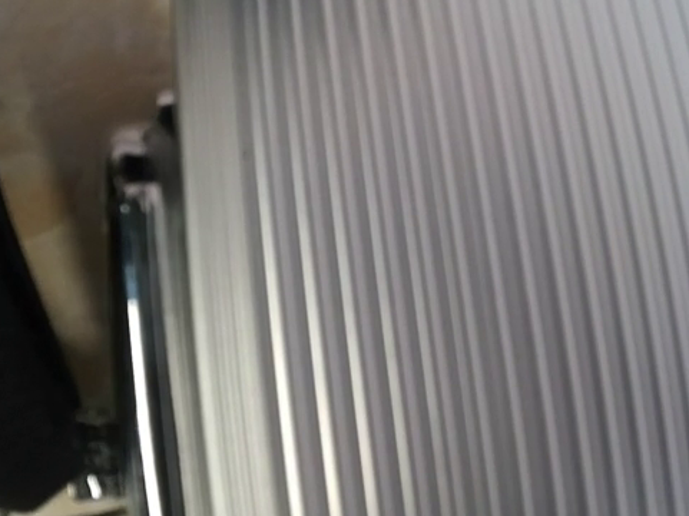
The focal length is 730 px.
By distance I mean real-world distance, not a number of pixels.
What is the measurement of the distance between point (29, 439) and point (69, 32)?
10.1 cm

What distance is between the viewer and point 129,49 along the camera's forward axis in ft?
0.521

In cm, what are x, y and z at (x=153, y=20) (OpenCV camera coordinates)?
(-4.4, -5.5, 16.1)

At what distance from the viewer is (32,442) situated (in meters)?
0.095

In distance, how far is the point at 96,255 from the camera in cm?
14.9

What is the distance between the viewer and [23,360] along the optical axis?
0.288ft

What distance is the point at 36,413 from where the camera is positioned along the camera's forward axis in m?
0.093

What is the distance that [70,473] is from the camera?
10.2 cm

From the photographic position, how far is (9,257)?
103mm

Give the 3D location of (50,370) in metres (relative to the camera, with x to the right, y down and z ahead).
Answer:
(-0.040, 0.015, 0.096)

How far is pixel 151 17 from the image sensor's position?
0.529ft

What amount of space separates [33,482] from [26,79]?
9.4cm

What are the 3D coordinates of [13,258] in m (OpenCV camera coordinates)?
(-0.049, 0.000, 0.104)

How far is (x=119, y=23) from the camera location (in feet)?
0.524
